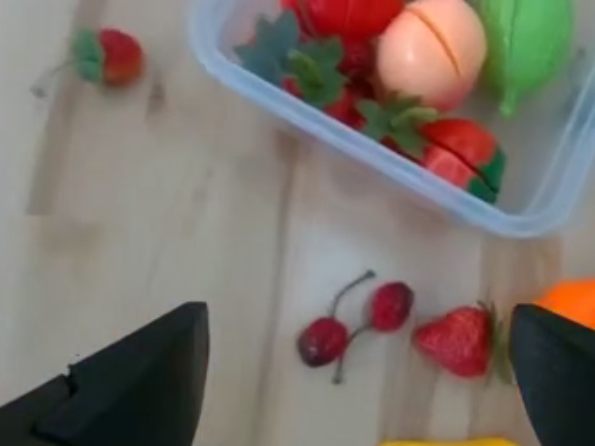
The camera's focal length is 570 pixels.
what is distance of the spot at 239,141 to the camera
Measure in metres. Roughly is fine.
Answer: Approx. 0.28 m.
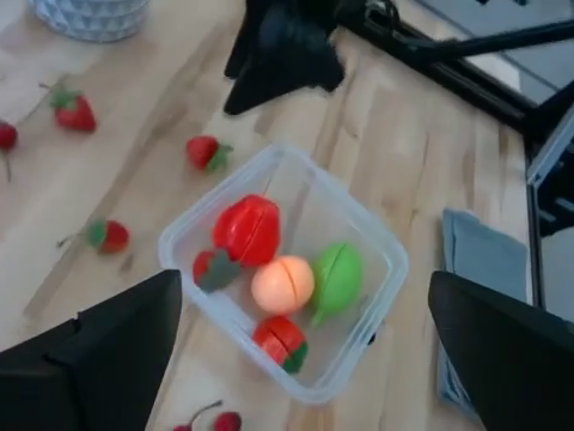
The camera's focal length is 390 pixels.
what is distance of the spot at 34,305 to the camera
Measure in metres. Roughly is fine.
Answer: Approx. 0.28 m.
